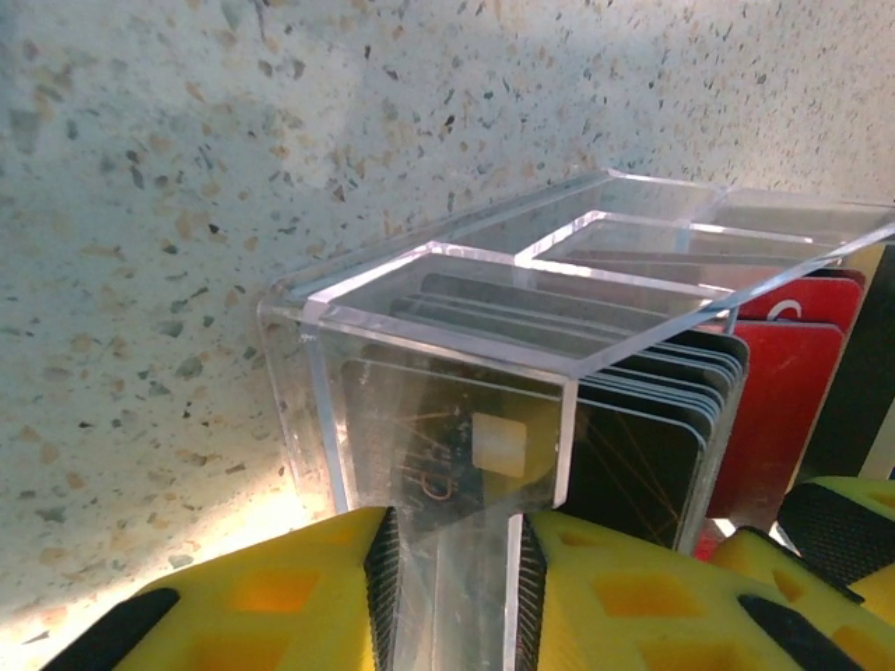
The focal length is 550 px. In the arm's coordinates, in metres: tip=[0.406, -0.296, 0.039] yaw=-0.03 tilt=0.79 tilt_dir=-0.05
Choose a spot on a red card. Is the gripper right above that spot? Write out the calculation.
Red card: at (793, 357)
Where the gripper would land: (454, 534)
Error right in the picture: about 0.053 m
Error up in the picture: about 0.026 m
Picture right, in the arm's axes = (cos(yaw), sin(yaw)) = (cos(-0.03), sin(-0.03)) = (1.000, -0.030)
Picture up, in the arm's axes = (-sin(yaw), cos(yaw)) = (0.030, 1.000)
Move = error right * picture right + error up * picture up = 0.053 * (1.000, -0.030) + 0.026 * (0.030, 1.000) = (0.054, 0.024) m
Target = tip + move = (0.406, -0.296) + (0.054, 0.024) = (0.460, -0.272) m
Distance to move = sqrt(0.054^2 + 0.024^2) = 0.059 m
Lined up (within 0.02 m)? 0.059 >= 0.02, so no
